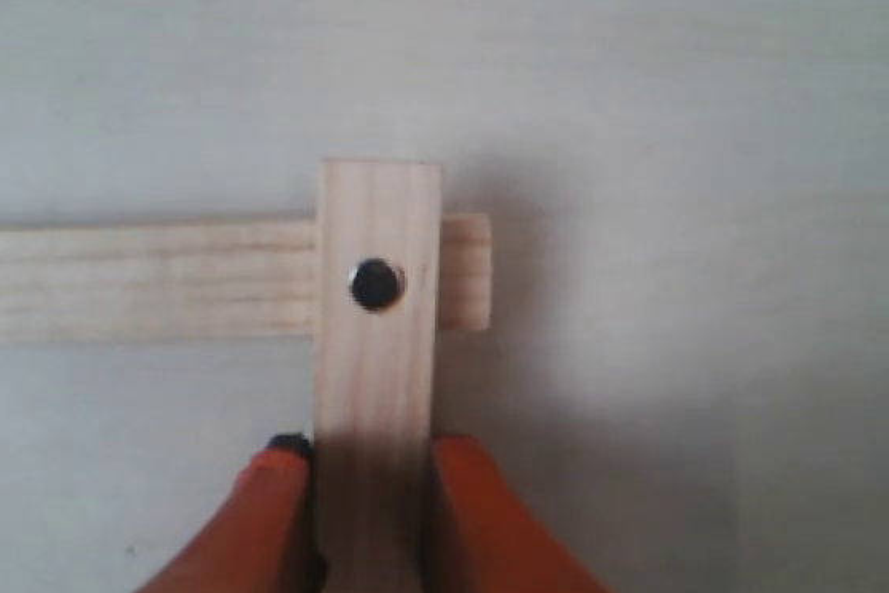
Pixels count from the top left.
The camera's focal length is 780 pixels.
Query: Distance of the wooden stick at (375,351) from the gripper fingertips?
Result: Something like 2.5 cm.
